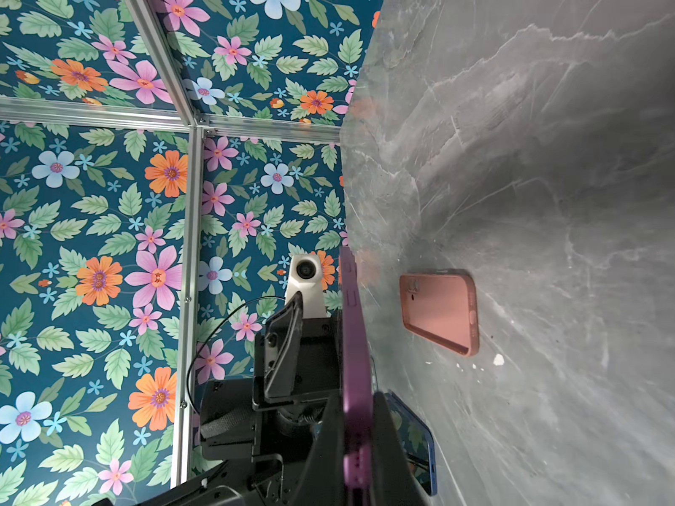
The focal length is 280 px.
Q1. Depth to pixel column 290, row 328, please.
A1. around 0.218 m

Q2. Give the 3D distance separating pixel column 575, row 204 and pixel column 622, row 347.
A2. around 0.081 m

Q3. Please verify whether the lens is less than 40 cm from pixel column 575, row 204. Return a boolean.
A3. true

